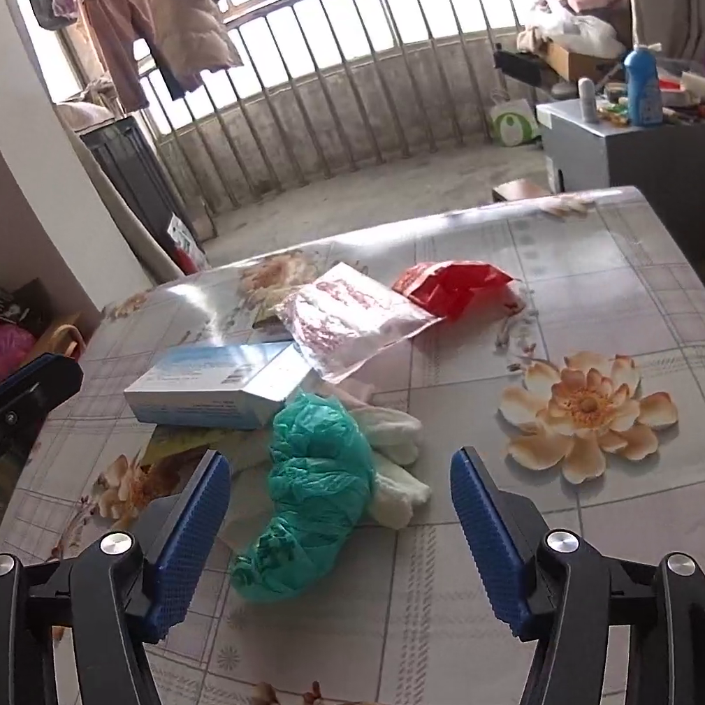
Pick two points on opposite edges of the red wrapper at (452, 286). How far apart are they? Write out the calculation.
Real span ≈ 4.4 cm
Opposite edges: (452, 261), (452, 318)
Apparent span = 318 - 261 = 57 px
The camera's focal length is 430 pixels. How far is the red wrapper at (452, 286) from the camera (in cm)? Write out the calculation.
Depth = focal length * real span / apparent span = 430 * 4.4 / 57 = 33.2 cm
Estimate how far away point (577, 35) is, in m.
0.93
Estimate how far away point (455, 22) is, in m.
1.56
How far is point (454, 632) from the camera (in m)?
0.16
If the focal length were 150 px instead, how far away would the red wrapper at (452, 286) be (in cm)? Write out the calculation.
Depth = focal length * real span / apparent span = 150 * 4.4 / 57 = 11.6 cm
